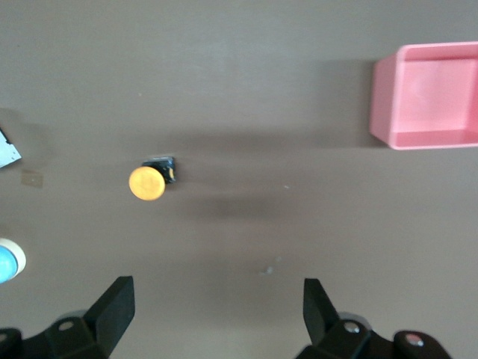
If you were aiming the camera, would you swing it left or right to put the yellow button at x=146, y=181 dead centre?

left

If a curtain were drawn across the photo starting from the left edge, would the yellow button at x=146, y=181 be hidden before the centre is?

yes

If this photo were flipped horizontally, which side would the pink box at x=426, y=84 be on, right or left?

left

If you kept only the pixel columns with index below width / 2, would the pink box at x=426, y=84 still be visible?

no

